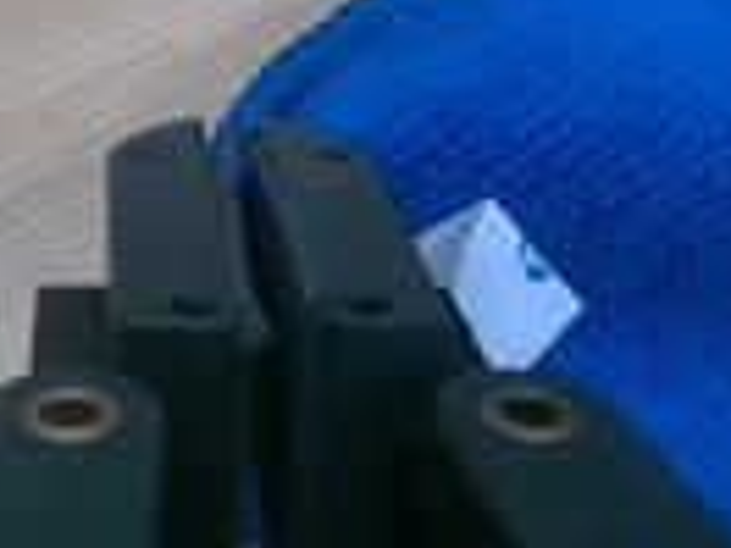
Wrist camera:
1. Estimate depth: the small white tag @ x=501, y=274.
about 12.4cm
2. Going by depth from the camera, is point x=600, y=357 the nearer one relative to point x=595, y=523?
no
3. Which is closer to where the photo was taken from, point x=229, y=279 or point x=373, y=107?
point x=229, y=279
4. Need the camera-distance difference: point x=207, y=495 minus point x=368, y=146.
about -5.1cm
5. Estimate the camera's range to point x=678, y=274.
about 14.0cm
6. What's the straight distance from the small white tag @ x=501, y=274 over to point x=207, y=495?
about 5.0cm
